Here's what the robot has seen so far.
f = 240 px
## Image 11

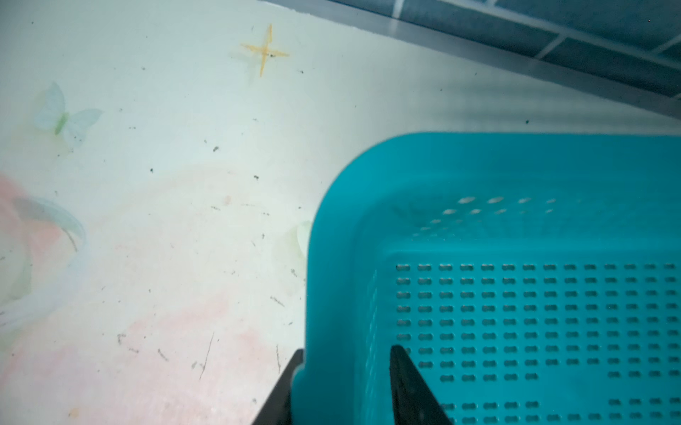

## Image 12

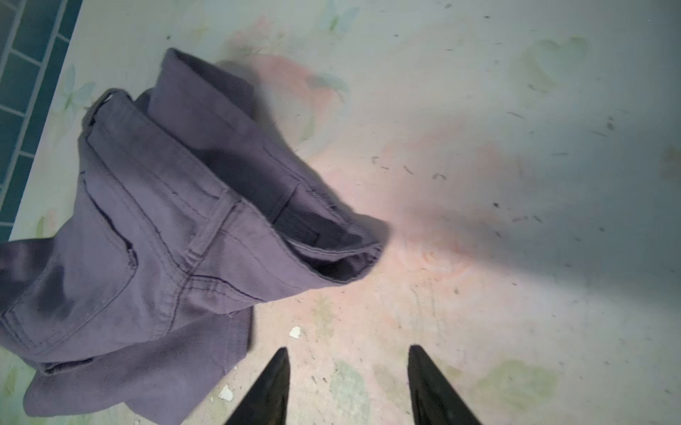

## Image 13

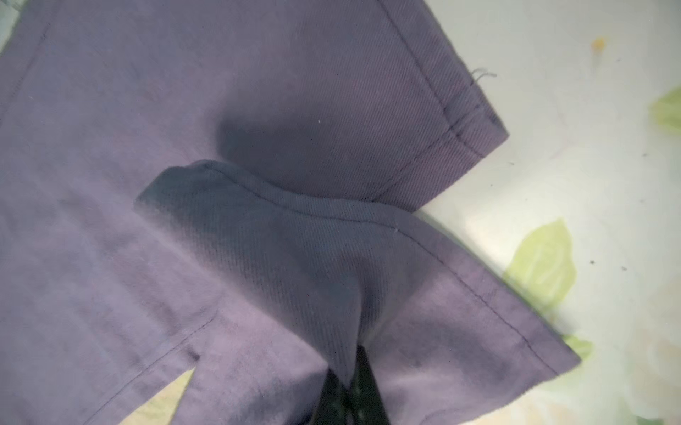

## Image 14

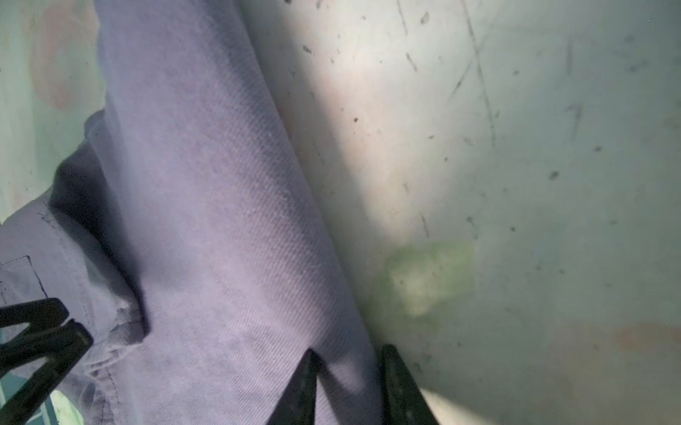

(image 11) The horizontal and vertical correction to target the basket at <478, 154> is 41 mm right and 71 mm up.
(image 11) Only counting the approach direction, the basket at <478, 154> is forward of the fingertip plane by 11 mm.
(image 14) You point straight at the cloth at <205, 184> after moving 53 mm left and 58 mm up.
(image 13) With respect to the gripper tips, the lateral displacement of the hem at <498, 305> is 81 mm right.
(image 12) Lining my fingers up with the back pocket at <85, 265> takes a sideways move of 238 mm left.
